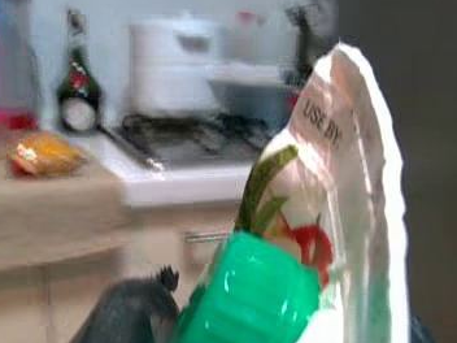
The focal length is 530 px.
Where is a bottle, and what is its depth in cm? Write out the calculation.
Position in the image: (79, 92)
Endpoints: (78, 12), (78, 131)
Span in pixels = 131 - 12 = 119 px
Real span ≈ 22.0 cm
Depth = focal length × real span / span in pixels = 530 × 22.0 / 119 = 98.0 cm
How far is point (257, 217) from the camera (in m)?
0.099
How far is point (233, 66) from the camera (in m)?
0.935
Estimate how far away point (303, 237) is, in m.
0.083
